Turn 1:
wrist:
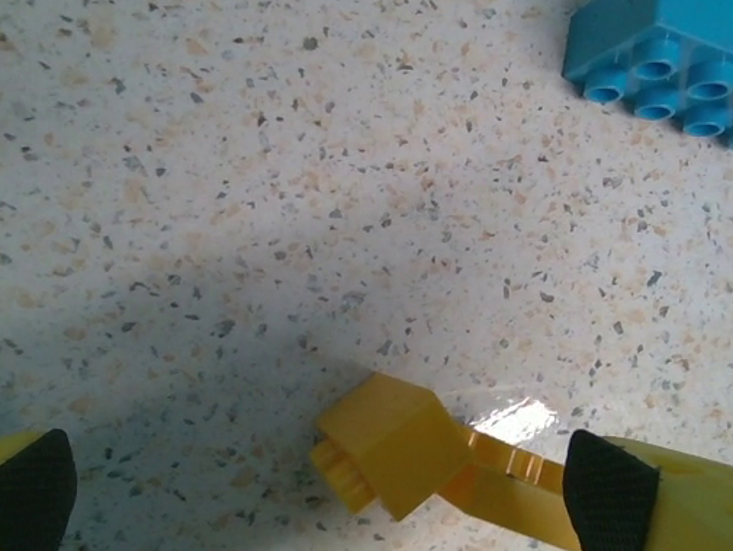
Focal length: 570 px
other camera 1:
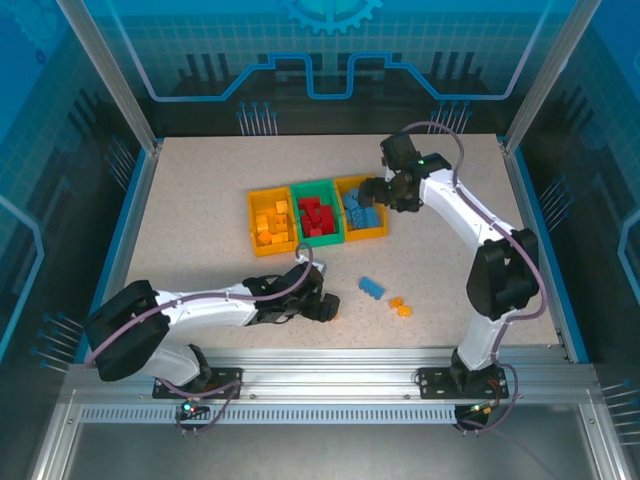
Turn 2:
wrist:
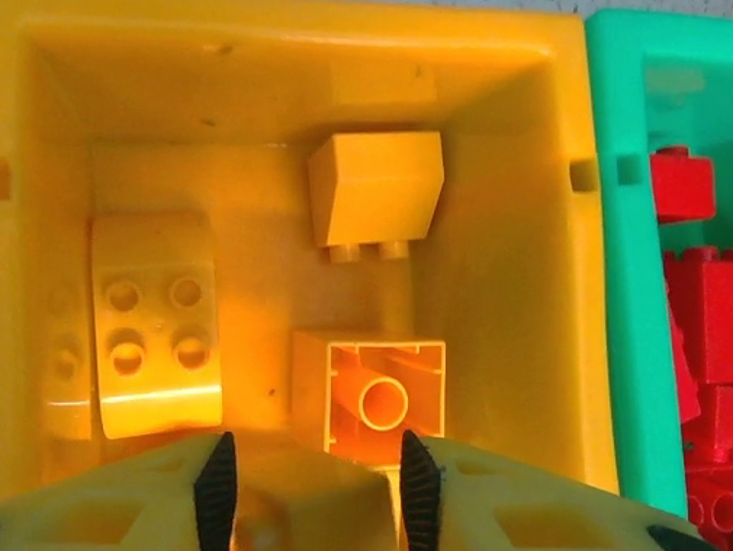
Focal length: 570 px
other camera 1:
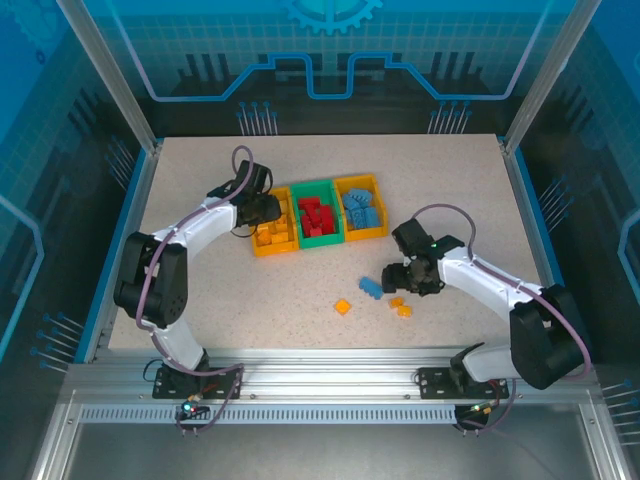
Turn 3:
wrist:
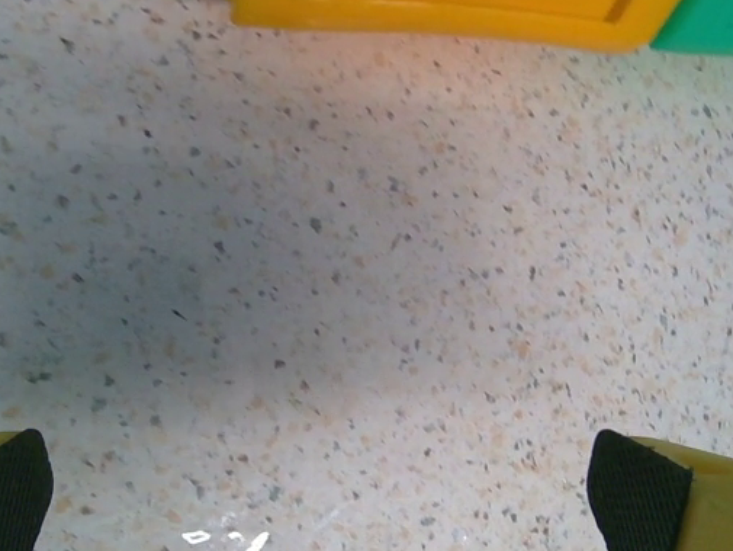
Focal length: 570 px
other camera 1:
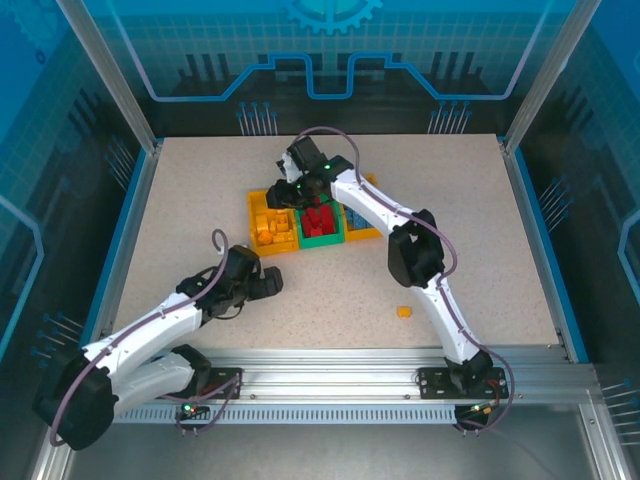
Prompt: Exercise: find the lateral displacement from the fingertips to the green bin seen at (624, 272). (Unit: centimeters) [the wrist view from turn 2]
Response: right 6.2 cm

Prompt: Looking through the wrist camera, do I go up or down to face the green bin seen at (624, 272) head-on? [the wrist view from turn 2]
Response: up

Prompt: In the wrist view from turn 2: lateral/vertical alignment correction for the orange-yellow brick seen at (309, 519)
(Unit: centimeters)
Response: left 0.2 cm and down 0.7 cm

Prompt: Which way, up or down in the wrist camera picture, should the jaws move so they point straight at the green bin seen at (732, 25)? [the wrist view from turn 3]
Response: up

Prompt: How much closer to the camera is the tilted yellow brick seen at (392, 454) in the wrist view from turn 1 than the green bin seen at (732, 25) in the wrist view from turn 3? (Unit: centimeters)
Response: 5.8 cm

